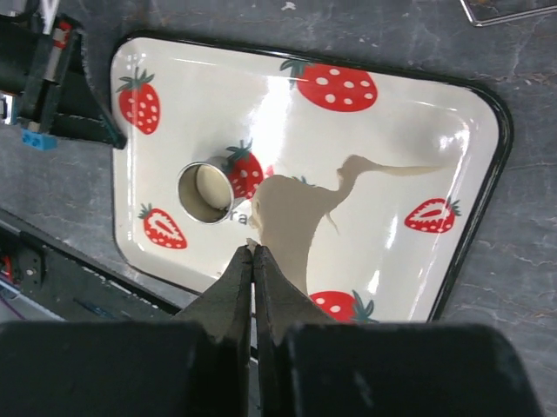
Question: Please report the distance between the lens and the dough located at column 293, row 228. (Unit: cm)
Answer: 17.6 centimetres

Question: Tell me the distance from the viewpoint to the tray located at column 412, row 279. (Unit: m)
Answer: 0.342 metres

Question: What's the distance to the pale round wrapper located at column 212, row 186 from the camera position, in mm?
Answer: 376 millimetres

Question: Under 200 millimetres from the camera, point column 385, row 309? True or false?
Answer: False

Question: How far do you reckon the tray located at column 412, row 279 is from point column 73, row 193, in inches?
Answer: 15.9 inches

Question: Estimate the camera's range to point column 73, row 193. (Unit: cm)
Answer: 45.8 centimetres

